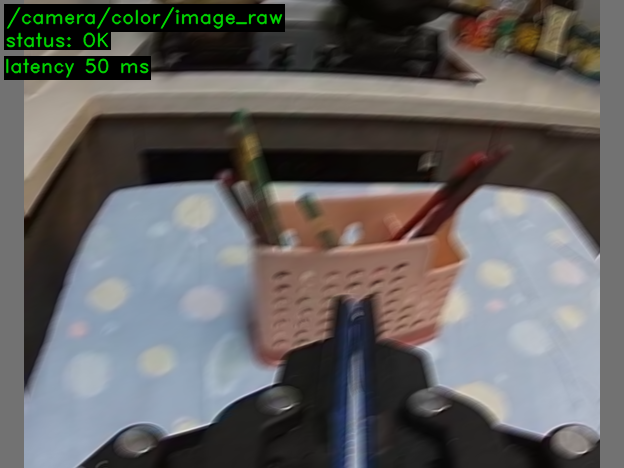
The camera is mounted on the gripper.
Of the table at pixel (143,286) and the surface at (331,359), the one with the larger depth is the table at pixel (143,286).
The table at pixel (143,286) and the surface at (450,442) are 456 mm apart.
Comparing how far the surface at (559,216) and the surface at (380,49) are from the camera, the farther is the surface at (380,49).
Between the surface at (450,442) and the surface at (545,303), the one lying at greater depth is the surface at (545,303).
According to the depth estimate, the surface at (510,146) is 900 mm from the camera.
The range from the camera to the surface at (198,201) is 584 mm.
